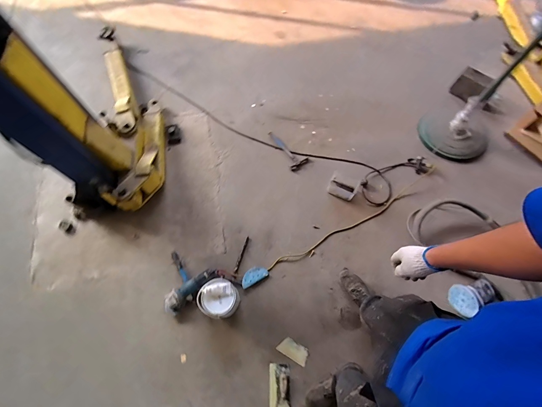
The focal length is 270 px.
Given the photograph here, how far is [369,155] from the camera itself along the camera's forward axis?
1605 mm

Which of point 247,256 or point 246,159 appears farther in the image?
point 246,159

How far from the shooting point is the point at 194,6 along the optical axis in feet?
7.192

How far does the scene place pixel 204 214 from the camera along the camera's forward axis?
1431 millimetres

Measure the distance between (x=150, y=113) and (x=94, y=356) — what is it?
4.174ft

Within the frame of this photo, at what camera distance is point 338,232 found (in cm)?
140.5

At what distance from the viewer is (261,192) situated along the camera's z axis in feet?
4.928

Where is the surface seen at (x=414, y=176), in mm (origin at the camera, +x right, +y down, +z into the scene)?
(801, -149, 1526)

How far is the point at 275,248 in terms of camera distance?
54.09 inches

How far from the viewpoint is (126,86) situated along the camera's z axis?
1.788 meters

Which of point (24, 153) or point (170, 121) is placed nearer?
point (24, 153)

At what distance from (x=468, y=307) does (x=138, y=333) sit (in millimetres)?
1486

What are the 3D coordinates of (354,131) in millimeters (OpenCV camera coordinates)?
(485, -421, 1593)

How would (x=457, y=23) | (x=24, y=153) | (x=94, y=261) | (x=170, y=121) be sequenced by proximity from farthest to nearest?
(x=457, y=23)
(x=170, y=121)
(x=94, y=261)
(x=24, y=153)

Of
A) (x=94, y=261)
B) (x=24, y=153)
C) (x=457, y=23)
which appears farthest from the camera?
(x=457, y=23)

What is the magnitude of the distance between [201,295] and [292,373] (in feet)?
1.719

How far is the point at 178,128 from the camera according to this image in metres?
1.687

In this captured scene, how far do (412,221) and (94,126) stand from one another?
5.253ft

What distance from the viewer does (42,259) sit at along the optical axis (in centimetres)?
139.5

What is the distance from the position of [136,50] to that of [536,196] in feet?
8.142

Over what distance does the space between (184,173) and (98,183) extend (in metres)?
0.443

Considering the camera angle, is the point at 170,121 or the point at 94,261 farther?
the point at 170,121

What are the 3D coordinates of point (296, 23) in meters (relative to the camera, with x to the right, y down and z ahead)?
(0.188, -1.349, 2.051)
